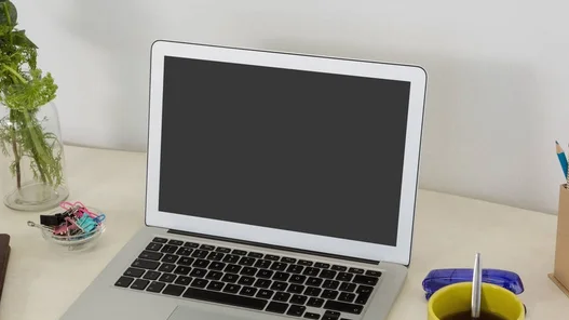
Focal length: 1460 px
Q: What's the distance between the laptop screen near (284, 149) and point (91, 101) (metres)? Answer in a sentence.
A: The distance from the laptop screen near (284, 149) to point (91, 101) is 0.417 metres.
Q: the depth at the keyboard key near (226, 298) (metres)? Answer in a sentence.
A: In this image, the depth of the keyboard key near (226, 298) is roughly 1.578 metres.
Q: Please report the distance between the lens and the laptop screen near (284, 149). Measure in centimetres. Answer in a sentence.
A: From the viewpoint of this photo, the laptop screen near (284, 149) is 164.3 centimetres away.
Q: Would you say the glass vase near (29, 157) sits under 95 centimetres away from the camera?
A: No.
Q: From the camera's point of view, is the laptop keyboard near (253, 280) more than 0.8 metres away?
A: Yes.
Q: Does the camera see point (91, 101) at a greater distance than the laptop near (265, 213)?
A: Yes.
